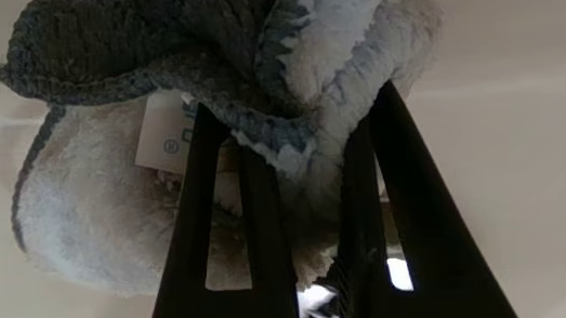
What's the distance to point (565,223) from the camera position in cm?
25.3

Estimate the distance from the camera to point (521,183). I need it in cm.
25.1

How far is it from point (521,183) over to point (482,128) in cm?
2.4

Estimate the camera's range to point (31,301). I need it in cm.
23.3

Point (565,223) from point (31,301), distance in cm?
18.4

I need to know: is point (482,128) over 57 cm from the camera? True or false?
false

